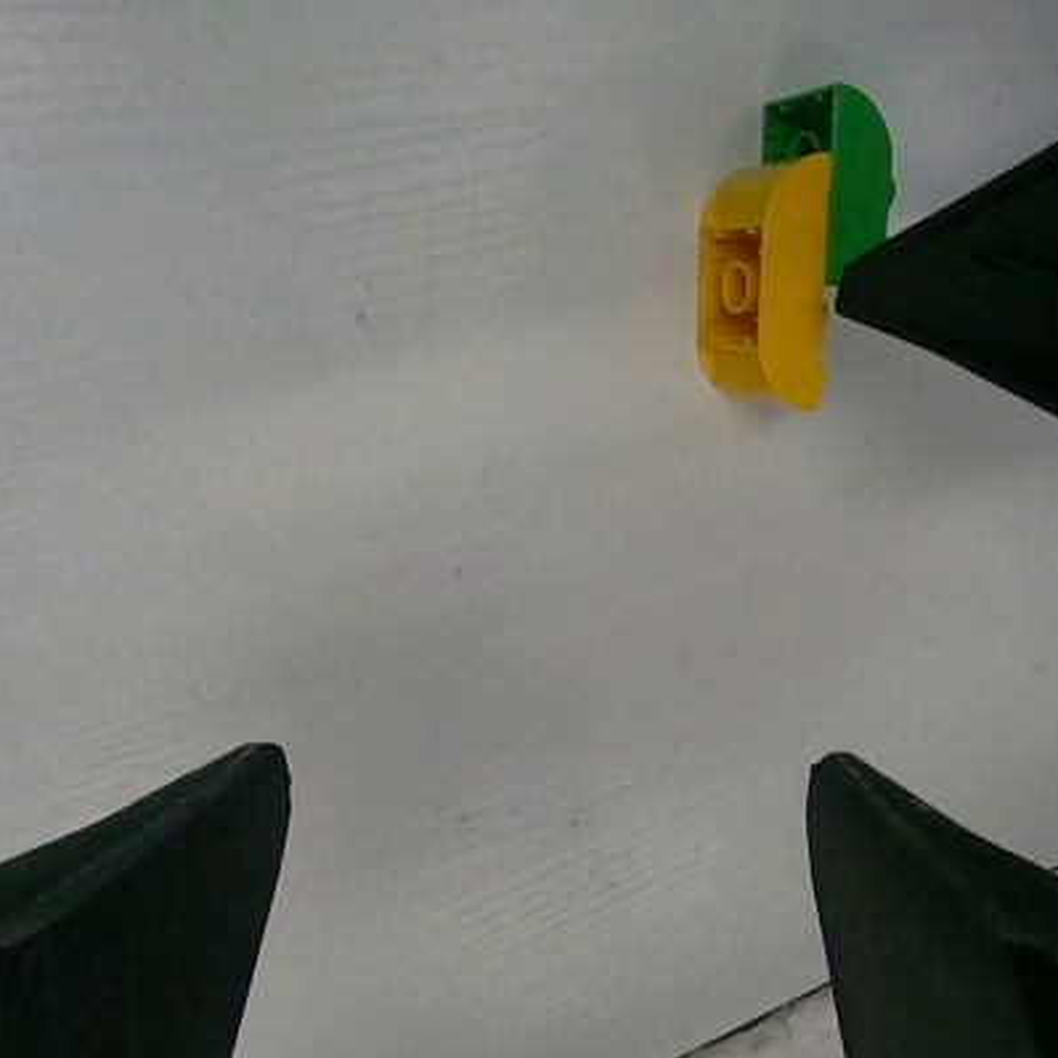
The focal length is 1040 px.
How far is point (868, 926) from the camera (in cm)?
11.7
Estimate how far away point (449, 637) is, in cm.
28.2
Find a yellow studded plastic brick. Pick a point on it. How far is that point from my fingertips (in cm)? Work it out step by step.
Where the fingertips would meet: pixel (539, 770), depth ~ 14.9 cm
Yellow studded plastic brick: pixel (767, 213), depth ~ 25.3 cm
Ahead = object depth - fingertip depth = 25.3 - 14.9 = 10.4 cm
Right of the fingertips ~ 5.2 cm
Down from the fingertips ~ -12.5 cm
Total distance = sqrt(ahead**2 + right**2 + down**2) = sqrt(10.4**2 + 5.2**2 + (-12.5)**2) = 17.1 cm
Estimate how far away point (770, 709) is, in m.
0.336
